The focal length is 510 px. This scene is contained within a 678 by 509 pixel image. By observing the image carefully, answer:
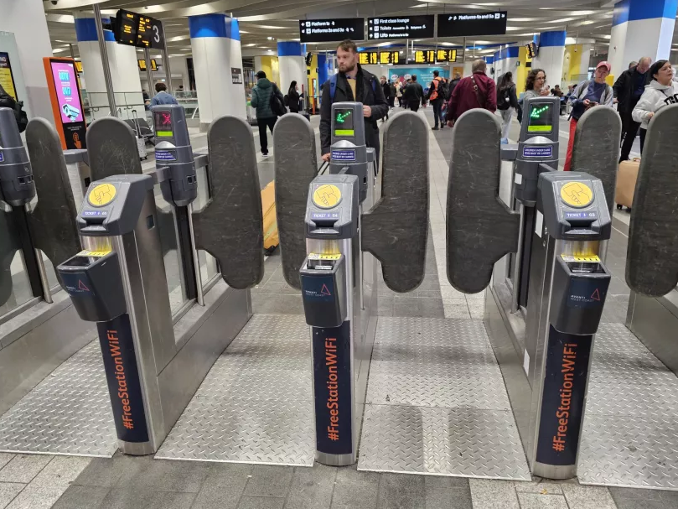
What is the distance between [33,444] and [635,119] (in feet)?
17.6

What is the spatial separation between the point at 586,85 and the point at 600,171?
4739mm

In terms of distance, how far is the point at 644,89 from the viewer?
526cm

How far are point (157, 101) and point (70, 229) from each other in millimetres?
5335

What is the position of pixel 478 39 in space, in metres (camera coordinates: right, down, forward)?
(6.78, -10.46, 24.68)

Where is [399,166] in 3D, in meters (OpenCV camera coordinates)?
(0.33, -0.47, 2.74)

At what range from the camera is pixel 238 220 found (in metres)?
2.87

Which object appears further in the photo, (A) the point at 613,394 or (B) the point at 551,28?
(B) the point at 551,28

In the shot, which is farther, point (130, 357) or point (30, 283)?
point (30, 283)

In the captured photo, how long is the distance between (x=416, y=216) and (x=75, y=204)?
1.87m

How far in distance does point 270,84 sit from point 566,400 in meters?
8.04

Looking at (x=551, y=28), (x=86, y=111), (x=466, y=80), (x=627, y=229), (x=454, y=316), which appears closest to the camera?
(x=454, y=316)

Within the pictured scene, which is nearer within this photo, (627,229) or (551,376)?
(551,376)

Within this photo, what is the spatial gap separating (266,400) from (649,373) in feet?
6.37

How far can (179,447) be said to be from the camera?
2172 mm

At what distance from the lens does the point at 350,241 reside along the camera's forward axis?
1.85 m

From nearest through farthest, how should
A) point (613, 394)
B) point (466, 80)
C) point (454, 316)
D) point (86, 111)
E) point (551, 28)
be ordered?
point (613, 394)
point (454, 316)
point (466, 80)
point (86, 111)
point (551, 28)

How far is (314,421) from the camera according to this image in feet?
6.86

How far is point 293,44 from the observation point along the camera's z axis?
2119cm

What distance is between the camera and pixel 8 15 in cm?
567

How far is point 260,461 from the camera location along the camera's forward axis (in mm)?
2061

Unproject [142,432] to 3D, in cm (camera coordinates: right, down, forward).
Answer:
(-81, 73, 211)

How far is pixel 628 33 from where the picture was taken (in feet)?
36.6
